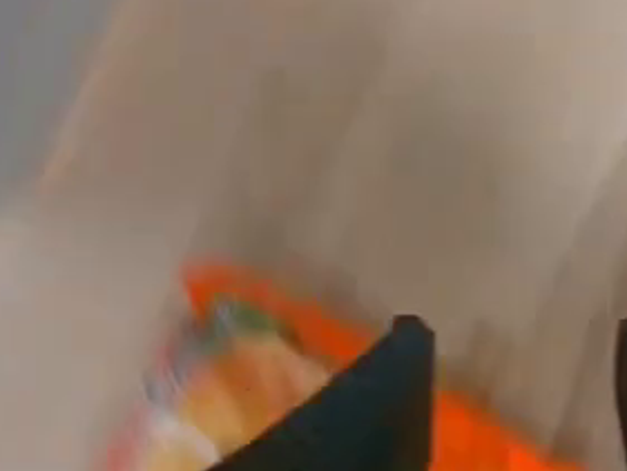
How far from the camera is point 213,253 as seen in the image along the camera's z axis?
0.197 m

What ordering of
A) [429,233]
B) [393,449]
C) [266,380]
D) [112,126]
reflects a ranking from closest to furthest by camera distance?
[393,449]
[266,380]
[429,233]
[112,126]

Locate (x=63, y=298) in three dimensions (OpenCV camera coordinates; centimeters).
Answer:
(-6.4, 1.6, 20.7)

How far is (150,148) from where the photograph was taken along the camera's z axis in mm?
200

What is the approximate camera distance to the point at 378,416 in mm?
73

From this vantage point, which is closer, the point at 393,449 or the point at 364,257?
the point at 393,449

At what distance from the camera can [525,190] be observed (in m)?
0.176

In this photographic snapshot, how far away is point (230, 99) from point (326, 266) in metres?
0.050

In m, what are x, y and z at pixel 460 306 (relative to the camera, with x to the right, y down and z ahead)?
(0.037, 0.018, 0.180)

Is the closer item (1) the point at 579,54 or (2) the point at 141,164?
(1) the point at 579,54

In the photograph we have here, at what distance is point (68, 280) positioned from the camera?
20.7 cm

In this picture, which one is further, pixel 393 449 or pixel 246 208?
pixel 246 208

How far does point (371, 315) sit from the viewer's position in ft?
0.612

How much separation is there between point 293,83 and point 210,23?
0.088 ft

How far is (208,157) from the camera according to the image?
0.196m

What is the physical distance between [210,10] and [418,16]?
0.054m

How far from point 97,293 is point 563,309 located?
12.1 centimetres

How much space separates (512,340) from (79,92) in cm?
13.0

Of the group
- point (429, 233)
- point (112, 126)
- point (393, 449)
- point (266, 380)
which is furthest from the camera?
point (112, 126)

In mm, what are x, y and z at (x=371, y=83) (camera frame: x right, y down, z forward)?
(15, -39, 185)

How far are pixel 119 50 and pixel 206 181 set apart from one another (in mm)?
41

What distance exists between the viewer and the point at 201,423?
160mm

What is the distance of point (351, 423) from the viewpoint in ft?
0.235
